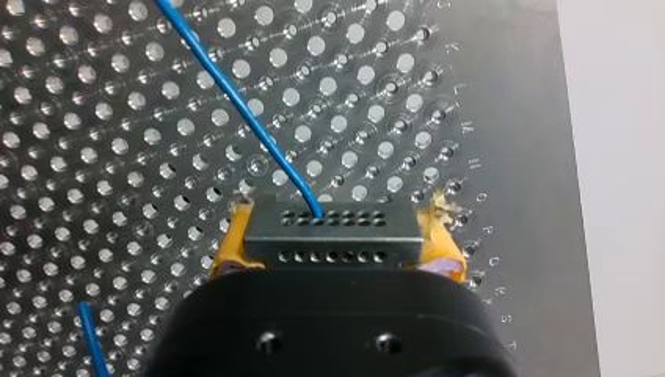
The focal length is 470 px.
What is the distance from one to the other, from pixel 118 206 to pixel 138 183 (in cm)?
2.0

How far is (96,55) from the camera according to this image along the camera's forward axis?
0.25m

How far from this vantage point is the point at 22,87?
255mm

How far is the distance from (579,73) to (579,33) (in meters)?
0.02

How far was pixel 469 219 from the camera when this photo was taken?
264 mm

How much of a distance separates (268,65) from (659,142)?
0.671 feet

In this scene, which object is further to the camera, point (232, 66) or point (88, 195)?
point (88, 195)

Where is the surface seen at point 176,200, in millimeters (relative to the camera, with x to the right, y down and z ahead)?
(-90, 4, 273)

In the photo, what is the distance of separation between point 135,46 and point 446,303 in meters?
0.22

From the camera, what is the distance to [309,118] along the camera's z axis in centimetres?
24.9

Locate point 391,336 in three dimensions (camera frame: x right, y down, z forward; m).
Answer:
(0.010, 0.023, 0.075)

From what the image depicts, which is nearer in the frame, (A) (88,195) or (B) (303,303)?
(B) (303,303)

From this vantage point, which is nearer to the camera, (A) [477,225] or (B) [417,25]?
(B) [417,25]

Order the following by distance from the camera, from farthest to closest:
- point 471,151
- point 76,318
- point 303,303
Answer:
point 76,318
point 471,151
point 303,303

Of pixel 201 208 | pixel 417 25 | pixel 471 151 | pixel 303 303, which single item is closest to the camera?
pixel 303 303

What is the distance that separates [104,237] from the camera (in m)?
0.29

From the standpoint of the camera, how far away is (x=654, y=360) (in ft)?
0.96

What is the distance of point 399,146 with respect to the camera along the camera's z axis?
251mm

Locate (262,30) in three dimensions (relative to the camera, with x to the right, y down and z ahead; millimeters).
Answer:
(-34, -81, 235)

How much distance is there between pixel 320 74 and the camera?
240mm

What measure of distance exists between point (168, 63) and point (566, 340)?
280mm

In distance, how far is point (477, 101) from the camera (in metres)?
0.24

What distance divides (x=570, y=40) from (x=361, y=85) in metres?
0.10
